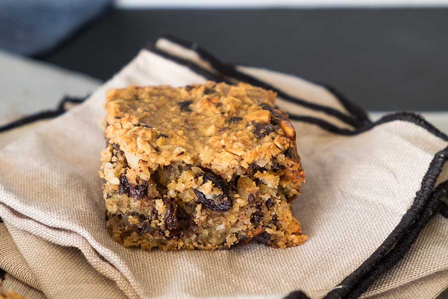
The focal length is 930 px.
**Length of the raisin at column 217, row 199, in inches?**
approx. 0.6 in

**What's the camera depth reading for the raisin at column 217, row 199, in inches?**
approx. 11.0 in

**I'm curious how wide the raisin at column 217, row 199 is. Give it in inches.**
approx. 0.4 in

